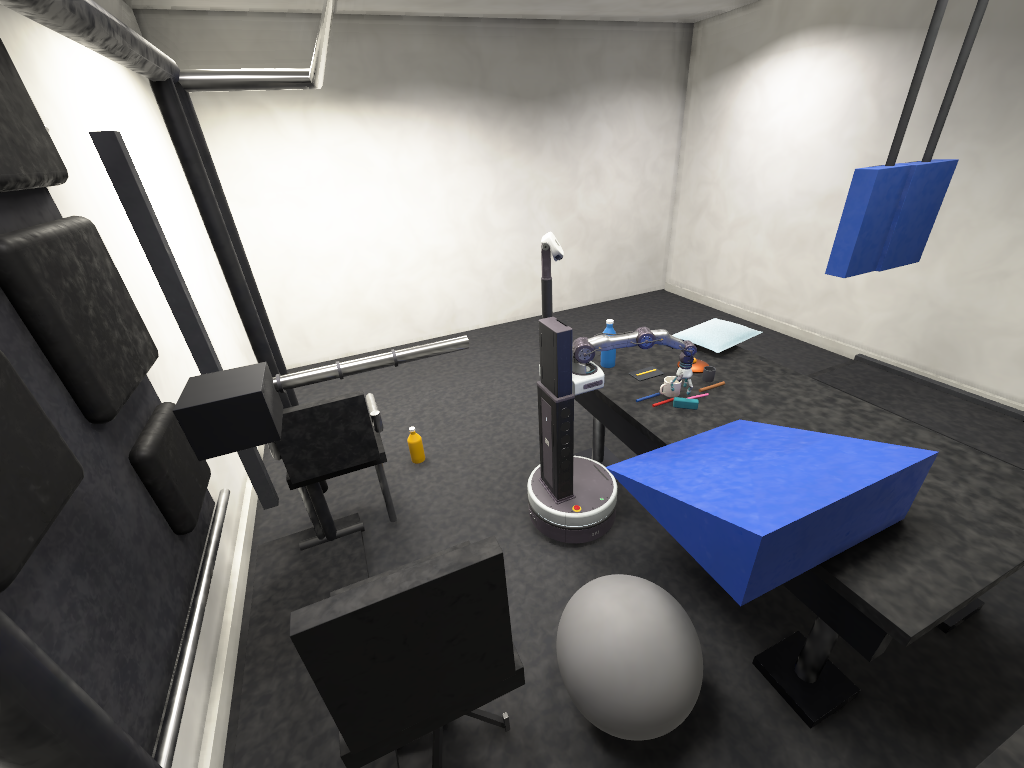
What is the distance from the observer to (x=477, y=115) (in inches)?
171.19

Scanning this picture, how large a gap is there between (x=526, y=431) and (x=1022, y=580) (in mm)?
2738

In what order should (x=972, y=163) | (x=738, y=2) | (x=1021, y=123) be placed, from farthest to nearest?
(x=738, y=2), (x=972, y=163), (x=1021, y=123)

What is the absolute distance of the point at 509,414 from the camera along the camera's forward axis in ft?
11.91

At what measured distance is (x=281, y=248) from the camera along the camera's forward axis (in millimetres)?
4173

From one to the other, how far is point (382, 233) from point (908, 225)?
13.426ft

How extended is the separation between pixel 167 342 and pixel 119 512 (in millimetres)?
1140

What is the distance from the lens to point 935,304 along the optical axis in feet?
11.32

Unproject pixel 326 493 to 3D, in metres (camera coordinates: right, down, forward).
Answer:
(-1.247, 0.736, 2.925)

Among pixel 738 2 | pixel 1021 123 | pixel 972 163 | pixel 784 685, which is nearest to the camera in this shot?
pixel 784 685

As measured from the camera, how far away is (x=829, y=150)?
3878mm

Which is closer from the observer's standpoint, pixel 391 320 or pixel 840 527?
pixel 840 527

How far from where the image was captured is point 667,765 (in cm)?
156.0

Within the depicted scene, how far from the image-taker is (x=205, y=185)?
160.7 cm

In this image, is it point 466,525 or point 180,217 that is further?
point 180,217

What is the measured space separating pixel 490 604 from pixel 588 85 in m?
5.22

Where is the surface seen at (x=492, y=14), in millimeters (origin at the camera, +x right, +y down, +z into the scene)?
(-177, -3352, 3948)

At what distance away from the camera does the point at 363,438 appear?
2.24 metres

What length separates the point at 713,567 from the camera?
1.39 meters

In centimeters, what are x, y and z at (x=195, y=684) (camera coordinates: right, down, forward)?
(-122.8, 116.6, 168.8)

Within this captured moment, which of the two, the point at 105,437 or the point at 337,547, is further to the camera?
the point at 337,547

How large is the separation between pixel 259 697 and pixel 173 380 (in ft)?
5.03

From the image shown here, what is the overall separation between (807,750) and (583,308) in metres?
4.79
